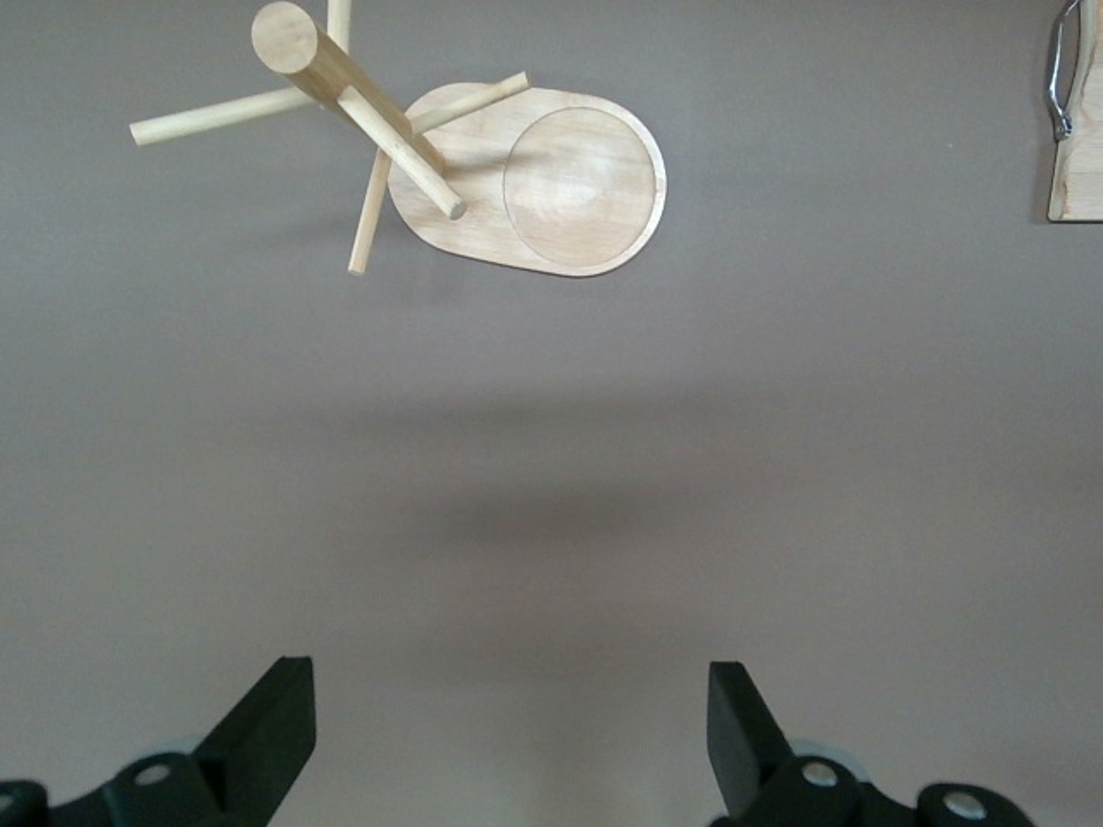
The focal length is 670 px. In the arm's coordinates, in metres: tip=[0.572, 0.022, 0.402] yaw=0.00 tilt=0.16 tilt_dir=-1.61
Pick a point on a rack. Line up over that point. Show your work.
Rack: at (516, 181)
Spot straight below the gripper: (546, 379)
Offset right in the image ≈ -0.018 m
Offset up in the image ≈ 0.156 m
Image right, in the arm's axes = (cos(yaw), sin(yaw)) = (cos(0.00), sin(0.00)) = (1.000, 0.000)
Image up, in the arm's axes = (-sin(yaw), cos(yaw)) = (0.000, 1.000)
Move = offset right × image right + offset up × image up = -0.018 × (1.000, 0.000) + 0.156 × (0.000, 1.000) = (-0.018, 0.156) m
Goal = tip + move = (0.572, 0.022) + (-0.018, 0.156) = (0.554, 0.178) m
Distance to move = √((-0.018)² + 0.156²) = 0.157 m
Lined up to begin with (within 0.02 m)? 0.157 ≥ 0.02, so no
